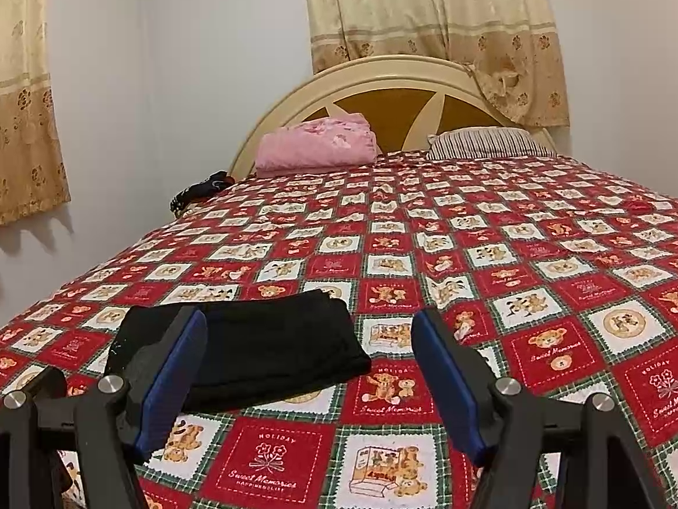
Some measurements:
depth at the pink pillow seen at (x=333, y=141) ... 162 centimeters
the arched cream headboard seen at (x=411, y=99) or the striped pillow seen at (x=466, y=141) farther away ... the arched cream headboard
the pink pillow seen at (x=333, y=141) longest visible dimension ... 57 centimeters
